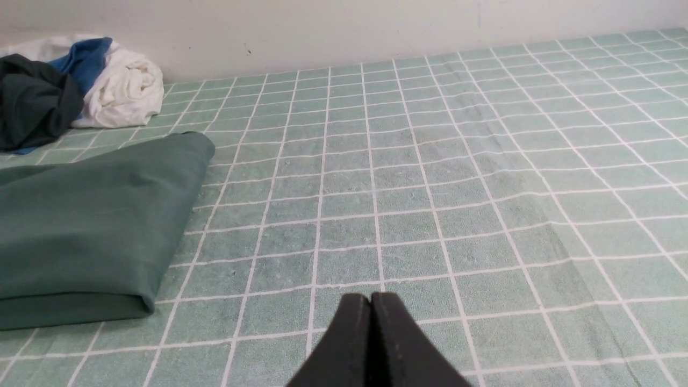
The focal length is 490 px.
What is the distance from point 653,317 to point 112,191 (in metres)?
0.39

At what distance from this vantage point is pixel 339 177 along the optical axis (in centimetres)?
46.8

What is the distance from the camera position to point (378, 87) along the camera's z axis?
65.3 centimetres

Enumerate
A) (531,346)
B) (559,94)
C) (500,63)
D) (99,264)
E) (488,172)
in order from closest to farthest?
(531,346), (99,264), (488,172), (559,94), (500,63)

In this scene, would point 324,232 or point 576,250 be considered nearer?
point 576,250

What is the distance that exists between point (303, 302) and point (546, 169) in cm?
25.4

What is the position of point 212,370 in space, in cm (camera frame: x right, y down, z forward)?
(-8.6, 10.1, 29.5)

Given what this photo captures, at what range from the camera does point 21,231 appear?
1.137 feet

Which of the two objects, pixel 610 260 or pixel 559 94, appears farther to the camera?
pixel 559 94

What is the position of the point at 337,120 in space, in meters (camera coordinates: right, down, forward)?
(-0.019, -0.098, 0.581)

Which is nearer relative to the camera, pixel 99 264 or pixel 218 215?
pixel 99 264

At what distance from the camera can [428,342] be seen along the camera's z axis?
0.296ft

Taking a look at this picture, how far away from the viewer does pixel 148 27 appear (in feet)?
2.36

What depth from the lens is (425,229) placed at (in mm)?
387

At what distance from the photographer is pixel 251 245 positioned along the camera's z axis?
1.289 ft

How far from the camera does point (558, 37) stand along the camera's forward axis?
72.1cm

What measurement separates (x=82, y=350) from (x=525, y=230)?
321 millimetres

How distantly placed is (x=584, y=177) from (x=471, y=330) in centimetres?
20.6

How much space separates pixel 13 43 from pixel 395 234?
0.70 metres

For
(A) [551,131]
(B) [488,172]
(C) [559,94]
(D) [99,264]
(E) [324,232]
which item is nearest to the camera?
(D) [99,264]

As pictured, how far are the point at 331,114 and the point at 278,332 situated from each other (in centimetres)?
34.1

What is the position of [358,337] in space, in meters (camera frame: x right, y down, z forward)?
(0.001, 0.025, 0.092)

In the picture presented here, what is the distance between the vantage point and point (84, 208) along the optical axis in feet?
1.23
